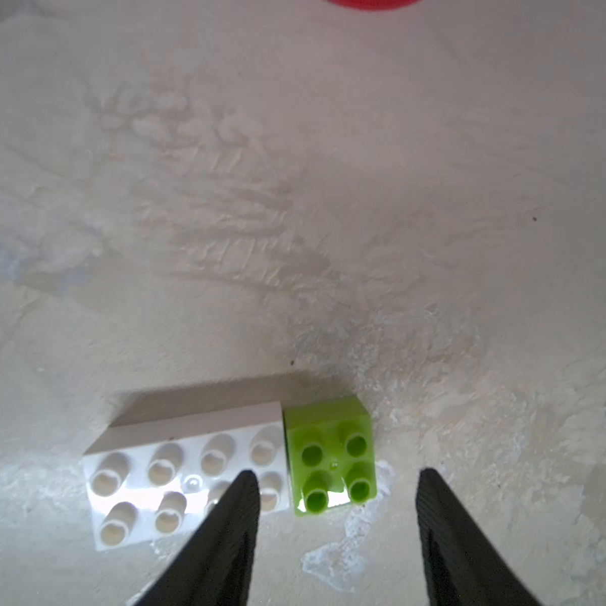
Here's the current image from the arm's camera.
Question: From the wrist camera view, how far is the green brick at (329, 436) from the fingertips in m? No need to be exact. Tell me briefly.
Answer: It measures 0.03 meters.

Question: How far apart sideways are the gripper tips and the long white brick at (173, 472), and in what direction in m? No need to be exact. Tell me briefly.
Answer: Probably 0.06 meters to the left.

